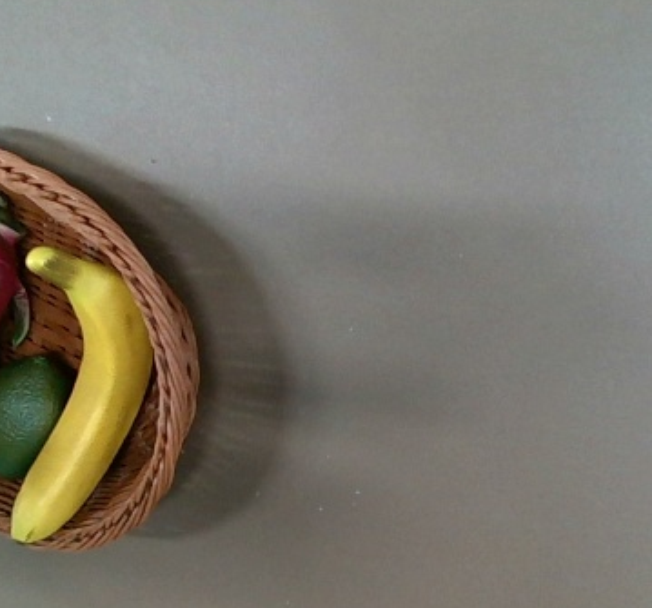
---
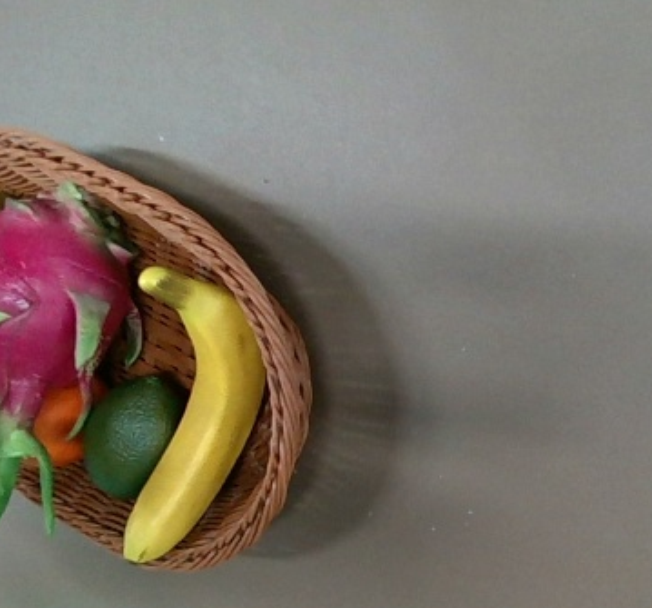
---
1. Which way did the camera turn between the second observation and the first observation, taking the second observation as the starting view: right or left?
right
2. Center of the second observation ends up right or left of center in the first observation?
left
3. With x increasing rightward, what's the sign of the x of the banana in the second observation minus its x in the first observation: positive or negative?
positive
